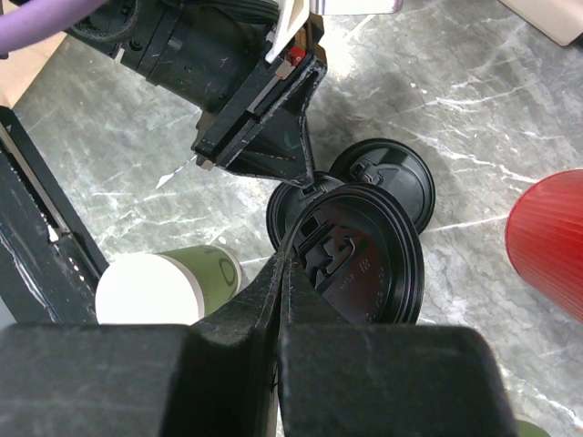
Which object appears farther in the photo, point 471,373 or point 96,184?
point 96,184

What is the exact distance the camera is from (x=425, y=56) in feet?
0.98

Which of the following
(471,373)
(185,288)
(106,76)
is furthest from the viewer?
(106,76)

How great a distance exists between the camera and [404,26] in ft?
0.98

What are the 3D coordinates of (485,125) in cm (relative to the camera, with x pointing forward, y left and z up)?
(29.3, -15.4, 7.5)

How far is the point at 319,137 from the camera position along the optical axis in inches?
12.87

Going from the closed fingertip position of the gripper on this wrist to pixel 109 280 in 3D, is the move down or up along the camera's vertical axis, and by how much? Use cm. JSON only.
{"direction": "down", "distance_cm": 3.0}

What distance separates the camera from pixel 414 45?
11.76 inches

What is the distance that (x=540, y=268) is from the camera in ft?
0.78

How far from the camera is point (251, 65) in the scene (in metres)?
0.19

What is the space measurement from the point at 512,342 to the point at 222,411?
335 millimetres

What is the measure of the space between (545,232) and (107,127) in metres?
0.41

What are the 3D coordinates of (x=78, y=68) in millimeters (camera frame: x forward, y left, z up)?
(377, 234, 157)

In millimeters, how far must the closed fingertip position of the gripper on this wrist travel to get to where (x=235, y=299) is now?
55

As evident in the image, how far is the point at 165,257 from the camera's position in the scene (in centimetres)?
26.3

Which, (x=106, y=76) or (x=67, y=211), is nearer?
(x=106, y=76)

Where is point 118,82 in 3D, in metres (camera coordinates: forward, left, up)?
(0.368, 0.186, 0.139)

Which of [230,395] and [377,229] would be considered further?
[377,229]

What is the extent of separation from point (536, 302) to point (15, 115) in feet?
1.86

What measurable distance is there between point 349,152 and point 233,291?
0.17 meters

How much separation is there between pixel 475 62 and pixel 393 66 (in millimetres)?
65

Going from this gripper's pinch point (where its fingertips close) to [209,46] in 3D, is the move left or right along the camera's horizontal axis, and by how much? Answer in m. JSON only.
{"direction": "left", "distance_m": 0.040}

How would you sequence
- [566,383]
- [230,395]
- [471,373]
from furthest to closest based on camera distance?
[566,383]
[230,395]
[471,373]

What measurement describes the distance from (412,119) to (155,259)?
0.23 metres

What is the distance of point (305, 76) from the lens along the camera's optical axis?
0.19 metres

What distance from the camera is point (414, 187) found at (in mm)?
296

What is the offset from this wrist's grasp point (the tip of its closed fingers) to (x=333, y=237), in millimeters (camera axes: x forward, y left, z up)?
(38, -24, 8)
